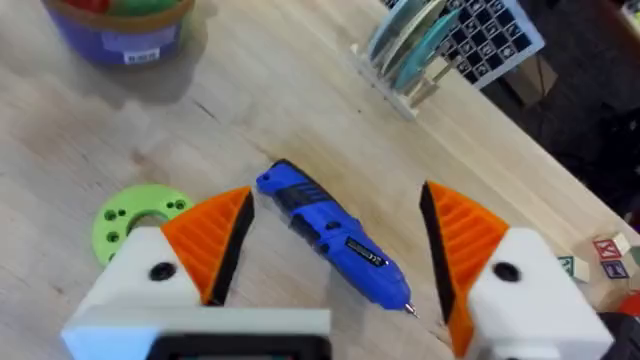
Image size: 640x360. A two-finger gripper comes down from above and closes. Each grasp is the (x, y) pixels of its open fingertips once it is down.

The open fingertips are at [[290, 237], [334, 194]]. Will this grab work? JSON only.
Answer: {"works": true}

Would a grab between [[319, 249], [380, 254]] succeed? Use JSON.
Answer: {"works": false, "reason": "finger_hits_object"}

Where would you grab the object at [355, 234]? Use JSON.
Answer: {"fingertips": [[312, 260], [357, 212]]}

